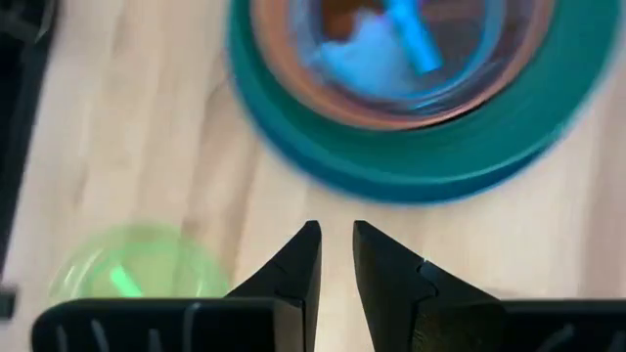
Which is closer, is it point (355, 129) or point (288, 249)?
point (288, 249)

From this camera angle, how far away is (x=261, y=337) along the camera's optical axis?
0.036 metres

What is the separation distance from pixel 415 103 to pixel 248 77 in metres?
0.111

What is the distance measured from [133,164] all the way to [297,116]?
0.487 ft

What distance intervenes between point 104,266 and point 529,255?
327 millimetres

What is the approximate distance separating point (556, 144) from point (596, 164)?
3.1cm

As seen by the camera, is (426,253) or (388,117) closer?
(388,117)

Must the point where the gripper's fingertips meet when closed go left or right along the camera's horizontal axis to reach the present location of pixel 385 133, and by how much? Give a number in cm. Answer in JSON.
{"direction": "right", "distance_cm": 3.8}

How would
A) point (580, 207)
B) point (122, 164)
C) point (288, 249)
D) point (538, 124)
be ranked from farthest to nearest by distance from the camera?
point (122, 164) → point (580, 207) → point (538, 124) → point (288, 249)

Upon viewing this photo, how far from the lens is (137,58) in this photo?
10.38 inches

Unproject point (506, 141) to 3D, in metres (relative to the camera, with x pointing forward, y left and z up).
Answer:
(0.197, -0.122, 0.023)

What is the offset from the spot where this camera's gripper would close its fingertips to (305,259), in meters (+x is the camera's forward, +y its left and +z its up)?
(-0.035, 0.012, -0.001)

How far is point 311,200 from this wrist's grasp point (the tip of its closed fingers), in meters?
0.134

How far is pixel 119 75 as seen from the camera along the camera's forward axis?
264 mm

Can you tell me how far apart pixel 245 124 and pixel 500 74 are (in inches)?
7.10

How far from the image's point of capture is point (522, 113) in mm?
198

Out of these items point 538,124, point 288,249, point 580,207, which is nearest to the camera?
point 288,249

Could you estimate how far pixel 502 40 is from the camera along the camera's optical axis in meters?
0.207

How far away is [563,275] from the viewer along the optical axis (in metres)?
0.223

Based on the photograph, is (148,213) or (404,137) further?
(148,213)

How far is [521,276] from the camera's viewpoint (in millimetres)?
226

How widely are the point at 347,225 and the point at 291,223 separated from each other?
42mm

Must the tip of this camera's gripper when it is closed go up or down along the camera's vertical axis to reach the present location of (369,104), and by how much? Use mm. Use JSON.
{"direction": "up", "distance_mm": 66}

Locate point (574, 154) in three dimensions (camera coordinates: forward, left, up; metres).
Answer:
(0.227, -0.191, 0.017)

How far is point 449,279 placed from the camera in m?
0.066

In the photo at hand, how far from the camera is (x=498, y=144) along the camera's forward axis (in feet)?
0.647

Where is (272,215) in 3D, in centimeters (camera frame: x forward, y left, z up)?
(24.5, 3.0, -2.9)
